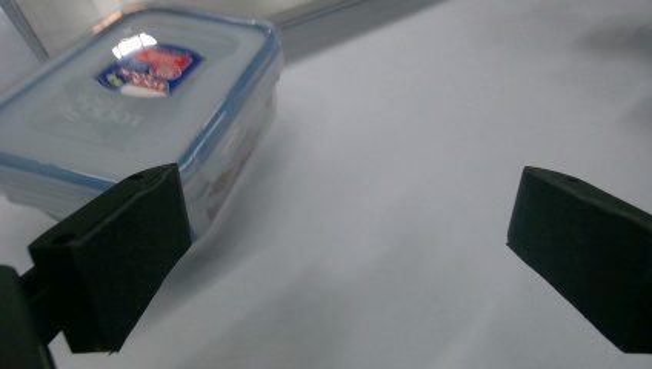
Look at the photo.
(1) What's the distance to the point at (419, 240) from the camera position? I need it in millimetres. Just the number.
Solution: 154
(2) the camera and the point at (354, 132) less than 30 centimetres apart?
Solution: yes
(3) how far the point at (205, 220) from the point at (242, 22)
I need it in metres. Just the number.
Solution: 0.104
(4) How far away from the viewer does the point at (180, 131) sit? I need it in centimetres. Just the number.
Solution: 12.8
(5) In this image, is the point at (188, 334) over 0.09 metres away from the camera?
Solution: yes
